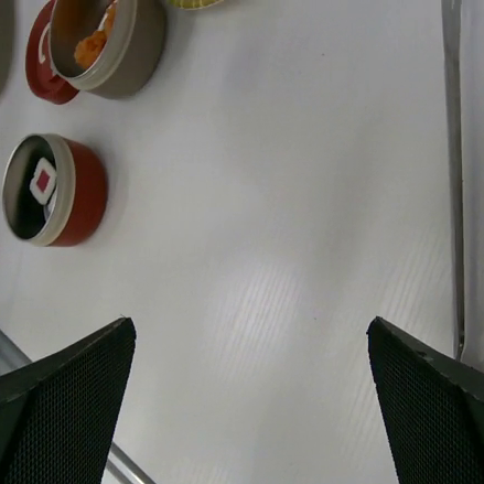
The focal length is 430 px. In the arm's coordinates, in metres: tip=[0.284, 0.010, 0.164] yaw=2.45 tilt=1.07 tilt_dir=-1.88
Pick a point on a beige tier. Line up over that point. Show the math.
Beige tier: pixel (138, 45)
Where the gripper would land: (384, 315)
Error right in the image ≈ -0.205 m
Error up in the image ≈ 0.234 m
Image right, in the arm's axes = (cos(yaw), sin(yaw)) = (cos(2.45), sin(2.45)) = (-0.770, 0.638)
Image up, in the arm's axes = (-sin(yaw), cos(yaw)) = (-0.638, -0.770)
Move = error right · image right + error up · image up = -0.205 · (-0.770, 0.638) + 0.234 · (-0.638, -0.770) = (0.009, -0.311) m
Goal = tip + move = (0.284, 0.010) + (0.009, -0.311) = (0.293, -0.301) m
Length of the move = √(0.009² + (-0.311)²) = 0.311 m
Lined up before the move (within 0.02 m)? 0.311 ≥ 0.02, so no
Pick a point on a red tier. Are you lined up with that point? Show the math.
Red tier: pixel (88, 205)
Where the gripper would land: (384, 315)
Error right in the image ≈ -0.287 m
Error up in the image ≈ 0.102 m
Image right, in the arm's axes = (cos(yaw), sin(yaw)) = (cos(2.45), sin(2.45)) = (-0.770, 0.638)
Image up, in the arm's axes = (-sin(yaw), cos(yaw)) = (-0.638, -0.770)
Move = error right · image right + error up · image up = -0.287 · (-0.770, 0.638) + 0.102 · (-0.638, -0.770) = (0.156, -0.262) m
Goal = tip + move = (0.284, 0.010) + (0.156, -0.262) = (0.440, -0.252) m
Length of the move = √(0.156² + (-0.262)²) = 0.305 m
Lined up (within 0.02 m)? 0.305 ≥ 0.02, so no
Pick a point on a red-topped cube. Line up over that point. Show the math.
Red-topped cube: pixel (43, 178)
Where the gripper would land: (384, 315)
Error right in the image ≈ -0.353 m
Error up in the image ≈ 0.138 m
Image right, in the arm's axes = (cos(yaw), sin(yaw)) = (cos(2.45), sin(2.45)) = (-0.770, 0.638)
Image up, in the arm's axes = (-sin(yaw), cos(yaw)) = (-0.638, -0.770)
Move = error right · image right + error up · image up = -0.353 · (-0.770, 0.638) + 0.138 · (-0.638, -0.770) = (0.184, -0.331) m
Goal = tip + move = (0.284, 0.010) + (0.184, -0.331) = (0.468, -0.321) m
Length of the move = √(0.184² + (-0.331)²) = 0.379 m
Lined up before the move (within 0.02 m)? 0.379 ≥ 0.02, so no
